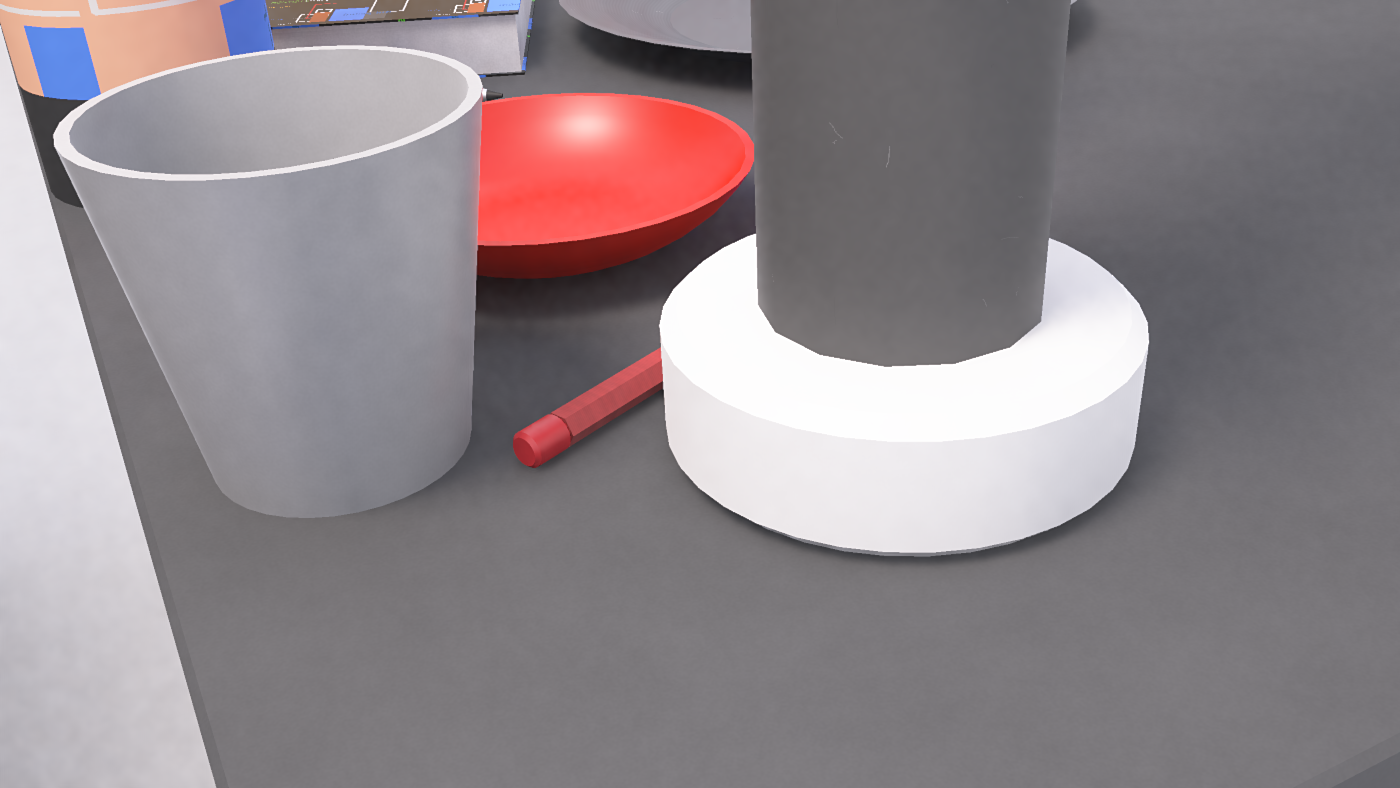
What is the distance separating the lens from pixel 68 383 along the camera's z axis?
2.298 m

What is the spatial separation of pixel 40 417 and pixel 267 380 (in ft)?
7.055

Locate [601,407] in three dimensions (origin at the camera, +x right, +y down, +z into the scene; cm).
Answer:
(-2.4, 0.3, 33.3)

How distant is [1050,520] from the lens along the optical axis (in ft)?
0.939

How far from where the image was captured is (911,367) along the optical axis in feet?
0.939

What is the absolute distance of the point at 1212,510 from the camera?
0.975 ft

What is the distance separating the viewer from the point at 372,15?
58.9 cm

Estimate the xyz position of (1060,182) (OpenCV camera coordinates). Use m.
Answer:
(0.122, -0.072, 0.464)

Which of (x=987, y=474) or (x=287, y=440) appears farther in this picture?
(x=287, y=440)

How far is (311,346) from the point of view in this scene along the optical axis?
281mm

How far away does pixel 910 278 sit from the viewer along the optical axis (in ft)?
0.908

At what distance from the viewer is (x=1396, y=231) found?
418 millimetres

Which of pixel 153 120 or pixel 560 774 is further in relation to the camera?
pixel 153 120

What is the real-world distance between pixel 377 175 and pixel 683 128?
8.43 inches

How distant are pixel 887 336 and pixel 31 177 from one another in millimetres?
3338

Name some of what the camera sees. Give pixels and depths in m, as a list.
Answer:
- bowl (598,179): 0.471 m

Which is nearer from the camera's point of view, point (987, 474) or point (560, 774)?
point (560, 774)

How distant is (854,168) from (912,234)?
18 millimetres
